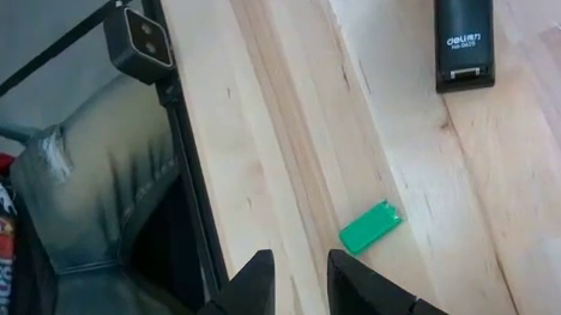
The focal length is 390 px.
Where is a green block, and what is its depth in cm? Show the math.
Position in the image: (369, 226)
Edge pixels: (360, 214), (379, 239)
Apparent size = sqrt((379 - 360)**2 + (239 - 214)**2) = 31 px
Real size ~ 1.9 cm
Distance = focal length * real size / apparent size = 390 * 1.9 / 31 = 23.9 cm
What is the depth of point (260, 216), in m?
0.300
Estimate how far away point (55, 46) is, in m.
1.854
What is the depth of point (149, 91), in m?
0.572
